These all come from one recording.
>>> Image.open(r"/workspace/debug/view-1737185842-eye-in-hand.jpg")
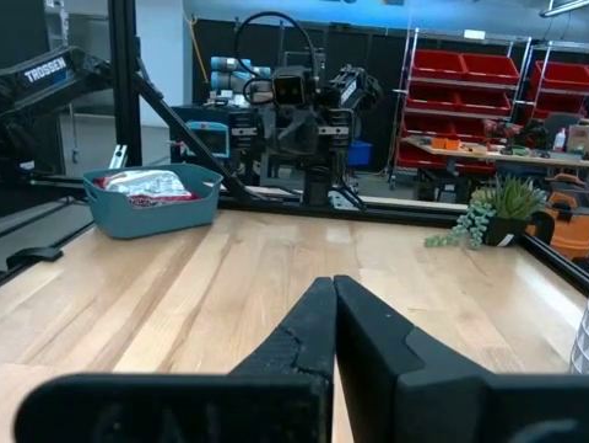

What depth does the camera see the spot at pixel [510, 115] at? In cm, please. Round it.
359 centimetres

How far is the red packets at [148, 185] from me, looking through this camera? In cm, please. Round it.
61 centimetres

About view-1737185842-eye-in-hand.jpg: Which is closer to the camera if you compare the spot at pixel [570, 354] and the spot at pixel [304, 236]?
the spot at pixel [570, 354]

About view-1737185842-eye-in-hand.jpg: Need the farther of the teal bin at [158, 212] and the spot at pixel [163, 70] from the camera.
the spot at pixel [163, 70]

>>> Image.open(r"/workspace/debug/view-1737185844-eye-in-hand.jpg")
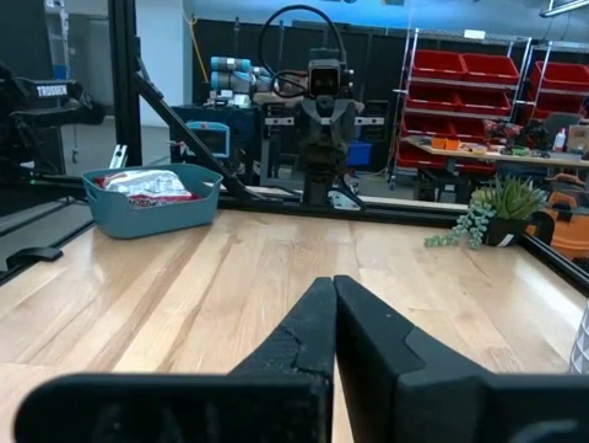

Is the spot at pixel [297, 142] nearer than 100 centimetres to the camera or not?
yes

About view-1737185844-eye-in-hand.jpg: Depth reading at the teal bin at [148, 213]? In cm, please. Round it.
59 centimetres

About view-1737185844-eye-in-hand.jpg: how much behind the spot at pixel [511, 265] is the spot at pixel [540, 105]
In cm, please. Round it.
308 centimetres

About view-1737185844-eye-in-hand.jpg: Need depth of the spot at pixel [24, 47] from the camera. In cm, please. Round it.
269 centimetres

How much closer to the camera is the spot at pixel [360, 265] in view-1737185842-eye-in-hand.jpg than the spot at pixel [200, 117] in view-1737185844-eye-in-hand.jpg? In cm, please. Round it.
207 centimetres

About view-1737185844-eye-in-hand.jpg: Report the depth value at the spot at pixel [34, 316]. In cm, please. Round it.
39 centimetres

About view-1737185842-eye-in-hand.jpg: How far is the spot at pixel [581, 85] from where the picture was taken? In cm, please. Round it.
357 centimetres

